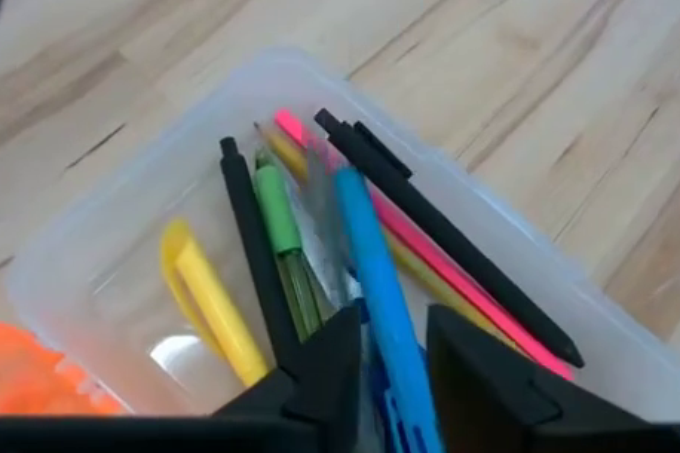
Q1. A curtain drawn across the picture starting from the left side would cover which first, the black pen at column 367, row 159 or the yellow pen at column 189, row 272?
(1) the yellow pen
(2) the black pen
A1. (1) the yellow pen

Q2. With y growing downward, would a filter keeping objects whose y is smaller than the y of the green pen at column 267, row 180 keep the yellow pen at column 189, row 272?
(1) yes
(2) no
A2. (2) no

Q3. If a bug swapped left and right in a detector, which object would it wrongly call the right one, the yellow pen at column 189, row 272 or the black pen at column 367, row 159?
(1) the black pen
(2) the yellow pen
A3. (2) the yellow pen

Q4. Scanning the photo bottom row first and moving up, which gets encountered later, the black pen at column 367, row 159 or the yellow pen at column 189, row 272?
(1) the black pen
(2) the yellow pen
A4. (1) the black pen

